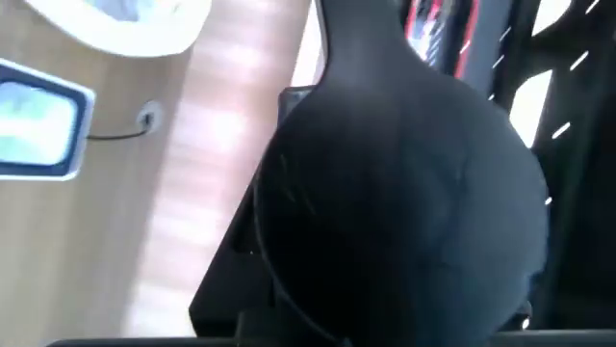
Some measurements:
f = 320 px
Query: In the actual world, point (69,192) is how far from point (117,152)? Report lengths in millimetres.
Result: Approx. 95mm.
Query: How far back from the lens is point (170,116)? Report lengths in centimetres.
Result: Approx. 60.0cm.
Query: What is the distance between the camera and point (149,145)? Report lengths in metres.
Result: Approx. 0.553m.
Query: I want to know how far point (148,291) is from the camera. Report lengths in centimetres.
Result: Approx. 63.1cm.
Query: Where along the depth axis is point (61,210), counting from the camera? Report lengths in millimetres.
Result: Approx. 397mm.
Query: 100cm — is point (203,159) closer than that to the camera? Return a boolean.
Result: True
